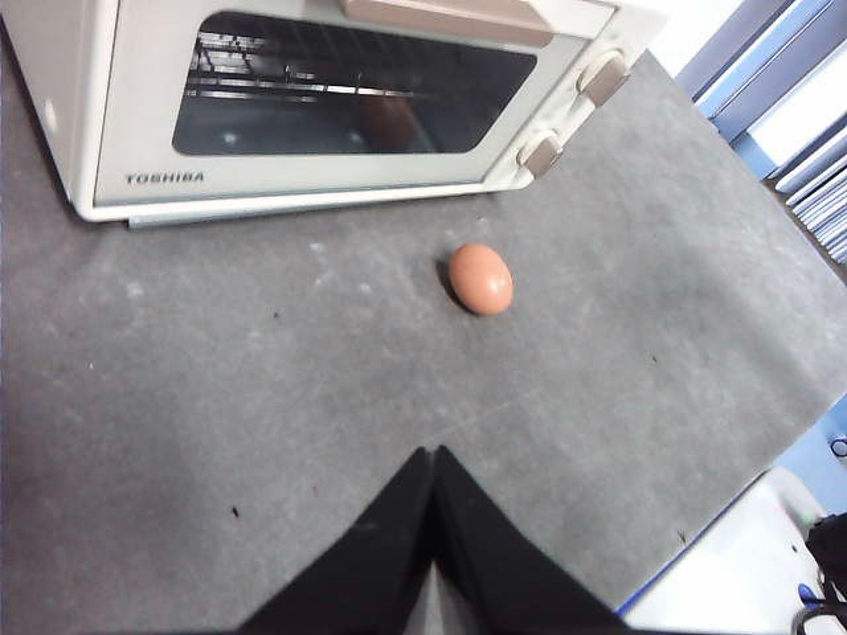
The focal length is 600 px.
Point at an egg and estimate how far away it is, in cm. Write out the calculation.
Pixel: (479, 278)
Edge pixels: (463, 245), (497, 312)
Span in pixels = √((497 − 463)² + (312 − 245)²) = 75 px
Physical span ≈ 5.9 cm
Distance from the camera = focal length × physical span / span in pixels = 600 × 5.9 / 75 = 47.2 cm
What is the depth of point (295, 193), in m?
0.395
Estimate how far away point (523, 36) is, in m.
0.317
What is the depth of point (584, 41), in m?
0.398
